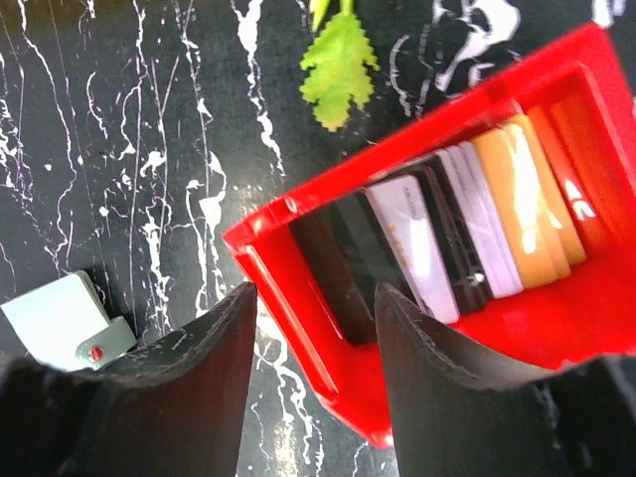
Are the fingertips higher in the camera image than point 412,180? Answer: no
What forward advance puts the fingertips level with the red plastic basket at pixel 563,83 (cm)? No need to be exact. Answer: 5
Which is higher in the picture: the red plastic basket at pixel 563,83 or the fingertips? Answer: the red plastic basket at pixel 563,83
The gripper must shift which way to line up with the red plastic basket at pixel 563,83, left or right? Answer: right
